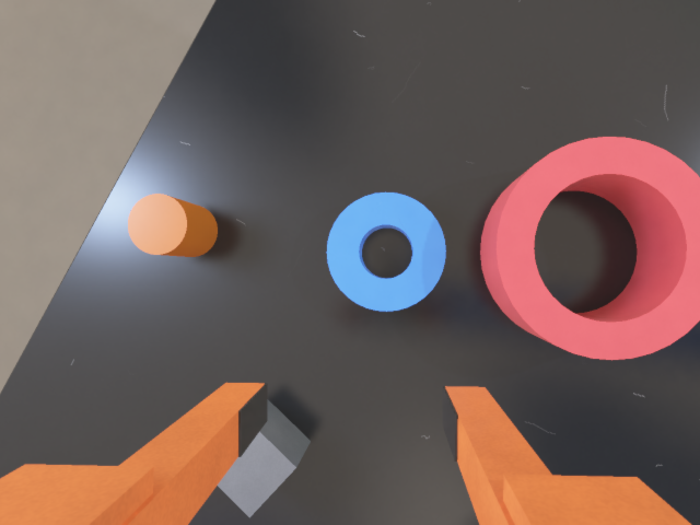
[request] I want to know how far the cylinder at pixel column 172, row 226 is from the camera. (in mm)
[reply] about 255 mm
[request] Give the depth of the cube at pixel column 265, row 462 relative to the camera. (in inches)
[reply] about 9.8 in
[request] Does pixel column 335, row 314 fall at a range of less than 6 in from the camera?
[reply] no
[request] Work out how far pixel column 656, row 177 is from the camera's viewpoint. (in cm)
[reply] about 21.7 cm
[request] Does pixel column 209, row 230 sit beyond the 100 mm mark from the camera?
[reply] yes
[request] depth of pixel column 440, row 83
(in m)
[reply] about 0.279 m
